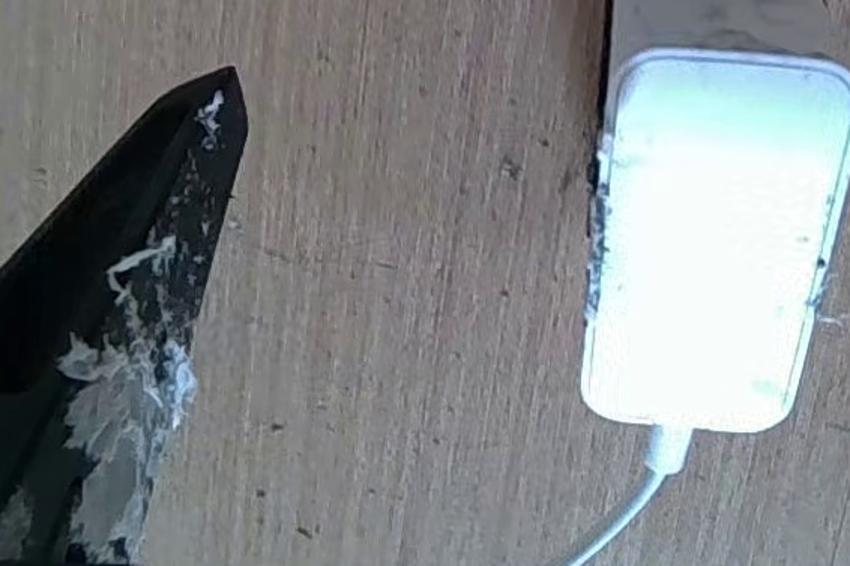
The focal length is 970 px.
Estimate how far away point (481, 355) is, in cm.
18.7
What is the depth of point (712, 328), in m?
0.123
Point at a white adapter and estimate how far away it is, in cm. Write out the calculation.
Location: (736, 111)
Edge pixels: (599, 172), (846, 191)
Apparent size = √((846 - 599)² + (191 - 172)²) = 248 px
True size ≈ 2.9 cm
Depth = focal length × true size / apparent size = 970 × 2.9 / 248 = 11.3 cm
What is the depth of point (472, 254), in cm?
18.3
